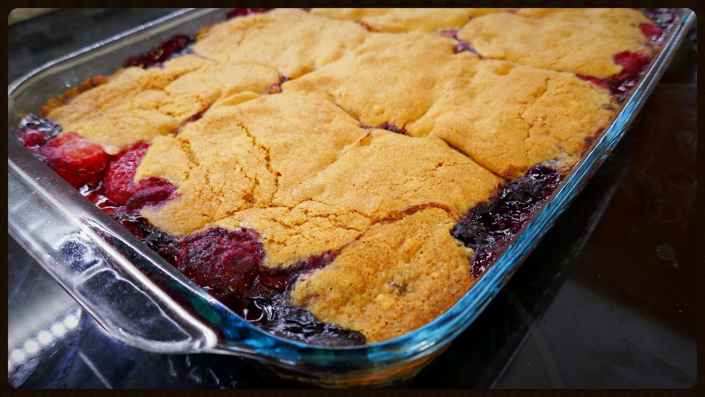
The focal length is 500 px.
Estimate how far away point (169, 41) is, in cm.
30.2
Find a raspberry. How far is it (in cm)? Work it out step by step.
Position in the image: (220, 258)
Edge pixels: (175, 257), (263, 258)
Apparent size = √((263 − 175)² + (258 − 257)²) = 88 px
Physical size ≈ 3.2 cm
Distance from the camera = focal length × physical size / apparent size = 500 × 3.2 / 88 = 18.2 cm
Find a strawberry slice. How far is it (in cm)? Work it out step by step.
Position in the image: (74, 158)
Edge pixels: (25, 142), (104, 167)
Apparent size = √((104 − 25)² + (167 − 142)²) = 83 px
Physical size ≈ 3.7 cm
Distance from the camera = focal length × physical size / apparent size = 500 × 3.7 / 83 = 22.3 cm
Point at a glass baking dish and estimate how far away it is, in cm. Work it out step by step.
Position in the image: (185, 304)
Edge pixels: (13, 226), (526, 255)
Apparent size = √((526 − 13)² + (255 − 226)²) = 514 px
Physical size ≈ 17.2 cm
Distance from the camera = focal length × physical size / apparent size = 500 × 17.2 / 514 = 16.7 cm
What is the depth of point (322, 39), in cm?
29.5
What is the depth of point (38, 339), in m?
0.192
